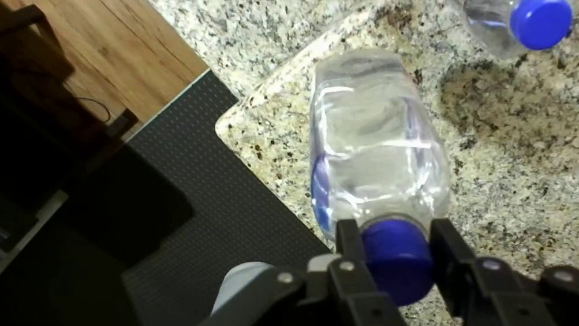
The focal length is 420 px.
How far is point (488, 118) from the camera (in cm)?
47.3
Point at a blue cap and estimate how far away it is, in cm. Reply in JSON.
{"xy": [399, 262], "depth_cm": 15.4}
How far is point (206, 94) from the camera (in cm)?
149.0
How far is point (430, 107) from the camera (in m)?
0.47
